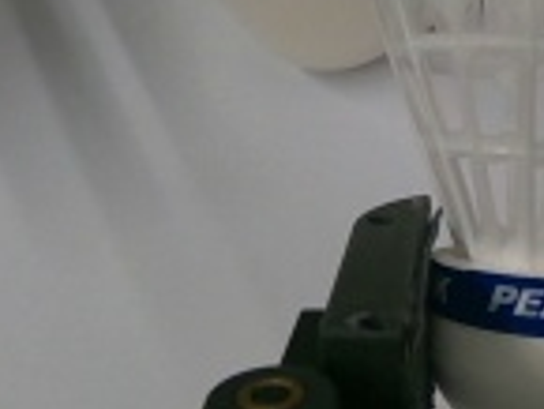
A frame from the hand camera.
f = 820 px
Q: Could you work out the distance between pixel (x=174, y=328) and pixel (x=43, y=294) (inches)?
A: 1.9 inches or so.
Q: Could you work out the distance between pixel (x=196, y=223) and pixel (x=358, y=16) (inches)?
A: 3.2 inches or so.
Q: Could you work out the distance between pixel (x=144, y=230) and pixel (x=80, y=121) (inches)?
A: 2.1 inches or so.
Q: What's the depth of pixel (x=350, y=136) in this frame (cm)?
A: I'd estimate 25.4 centimeters.
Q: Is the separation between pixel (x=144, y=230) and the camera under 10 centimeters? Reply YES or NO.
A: NO
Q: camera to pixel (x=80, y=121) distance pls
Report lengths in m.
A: Depth: 0.299 meters.
